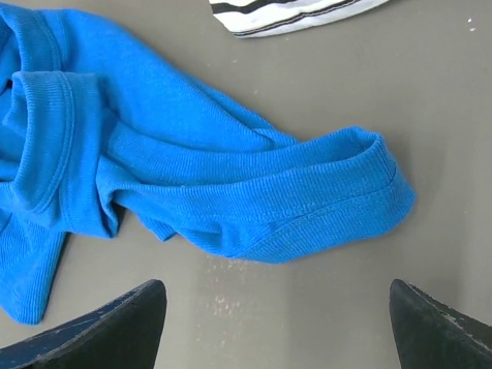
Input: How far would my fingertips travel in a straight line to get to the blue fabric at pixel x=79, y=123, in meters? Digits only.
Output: 0.169
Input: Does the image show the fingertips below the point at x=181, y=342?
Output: no
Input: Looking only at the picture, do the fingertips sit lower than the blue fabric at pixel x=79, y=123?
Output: yes
